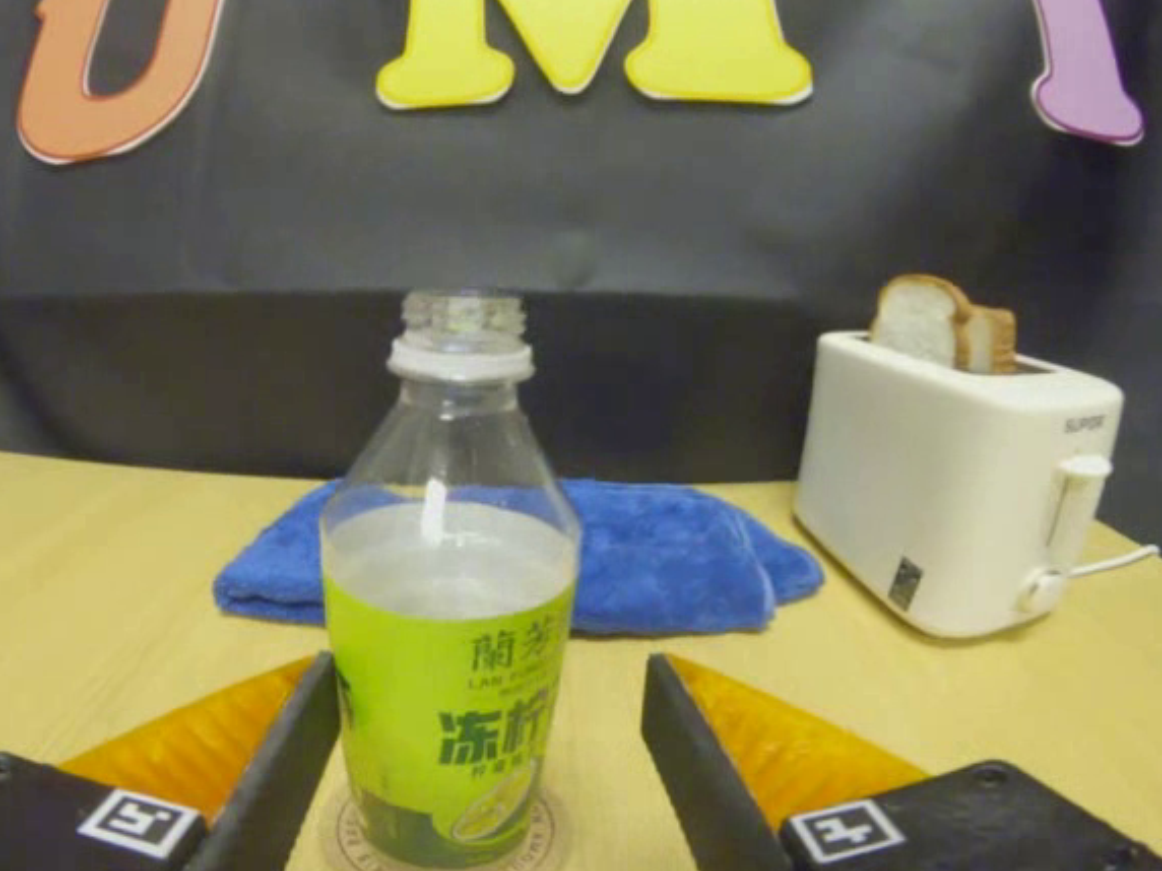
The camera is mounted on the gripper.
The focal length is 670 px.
[request] In the picture, is the bottle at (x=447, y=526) further left or further right than the blue towel at (x=691, y=567)?
[reply] Left
[request] Is the white toaster sitting left or right of the blue towel at (x=691, y=567) in the photo?
[reply] Right
[request] Measured from the camera, is the bottle farther or closer than the white toaster?
[reply] Closer
[request] Is the bottle more than 2 centimetres wide?
[reply] Yes
[request] which direction in depth does the blue towel at (x=691, y=567) travel to get to the bottle: farther from the camera or closer to it?
[reply] Closer
